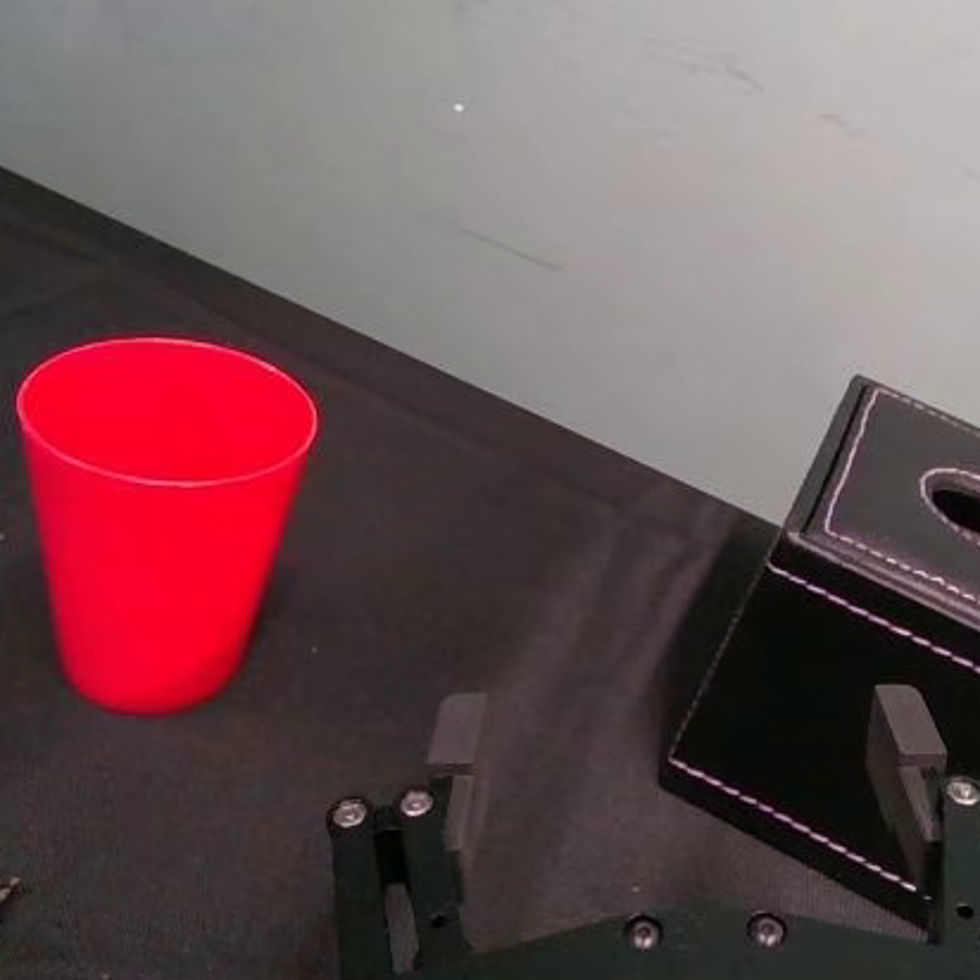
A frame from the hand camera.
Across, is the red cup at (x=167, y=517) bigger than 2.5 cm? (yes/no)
yes

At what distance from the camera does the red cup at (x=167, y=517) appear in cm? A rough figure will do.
Judging by eye, the red cup at (x=167, y=517) is 20 cm from the camera.

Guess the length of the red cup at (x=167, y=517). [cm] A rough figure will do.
The span of the red cup at (x=167, y=517) along its longest direction is 9 cm.

